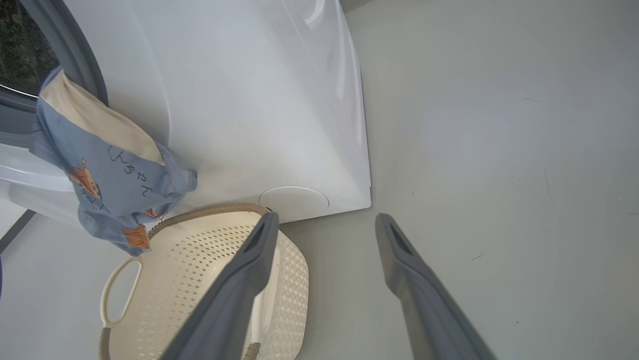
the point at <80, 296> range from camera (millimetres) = 651
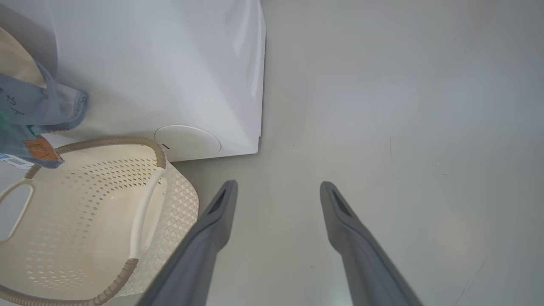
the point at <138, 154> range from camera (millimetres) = 340
